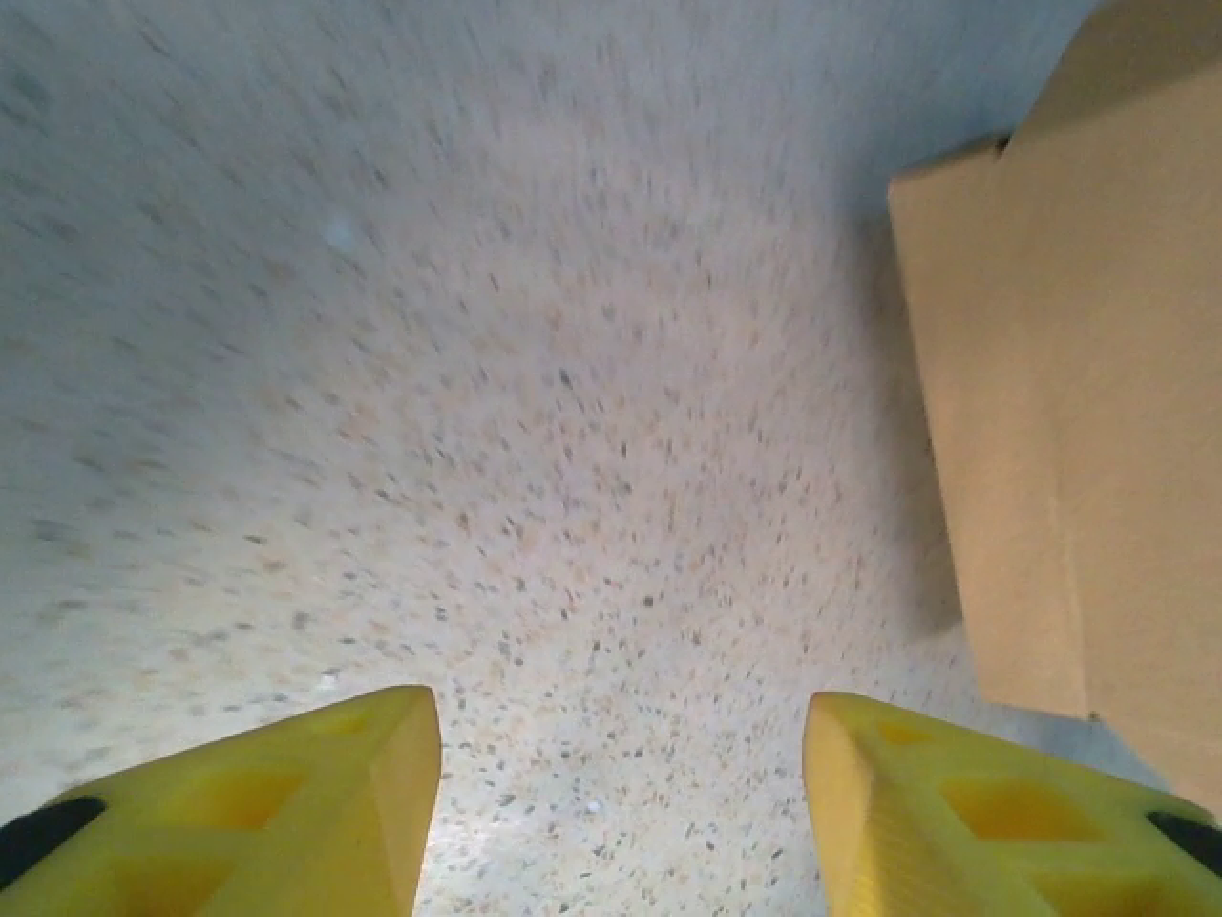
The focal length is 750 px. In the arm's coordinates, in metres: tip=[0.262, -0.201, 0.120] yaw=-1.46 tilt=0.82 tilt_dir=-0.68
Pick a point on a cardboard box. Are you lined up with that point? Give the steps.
Cardboard box: at (1062, 247)
Spot straight below the gripper: (350, 620)
Offset right in the image: about 0.173 m
Offset up in the image: about 0.104 m
Image right, in the arm's axes = (cos(yaw), sin(yaw)) = (cos(-1.46), sin(-1.46)) = (0.111, -0.994)
Image up, in the arm's axes = (-sin(yaw), cos(yaw)) = (0.994, 0.111)
Move = offset right * image right + offset up * image up = 0.173 * (0.111, -0.994) + 0.104 * (0.994, 0.111) = (0.123, -0.160) m
Goal = tip + move = (0.262, -0.201) + (0.123, -0.160) = (0.385, -0.361) m
Length of the move = sqrt(0.123^2 + (-0.160)^2) = 0.202 m
Lined up (within 0.02 m)? 0.202 >= 0.02, so no
